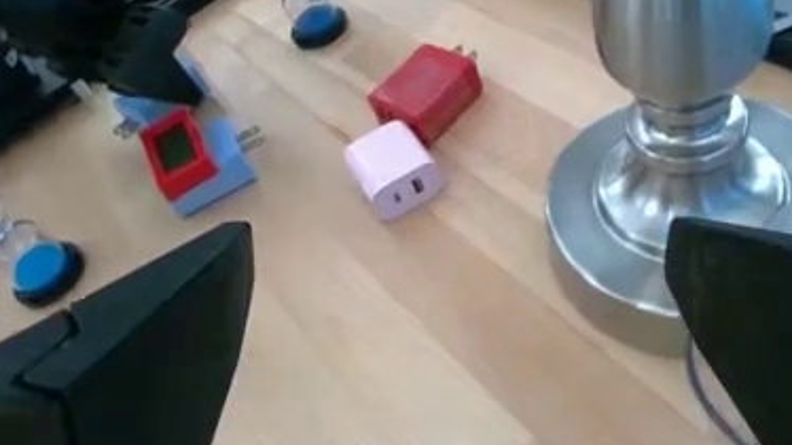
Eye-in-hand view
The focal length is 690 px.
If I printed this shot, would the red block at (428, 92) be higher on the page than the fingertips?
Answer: yes
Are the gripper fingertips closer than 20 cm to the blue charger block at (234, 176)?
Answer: no
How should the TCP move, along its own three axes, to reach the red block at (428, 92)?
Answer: right: 0.3 cm, then down: 6.4 cm, then forward: 29.9 cm
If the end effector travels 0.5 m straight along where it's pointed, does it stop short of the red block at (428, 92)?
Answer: no
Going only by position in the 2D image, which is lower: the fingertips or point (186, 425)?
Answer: point (186, 425)
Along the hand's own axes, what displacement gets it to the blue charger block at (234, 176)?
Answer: left: 11.9 cm, then down: 12.0 cm, then forward: 30.1 cm
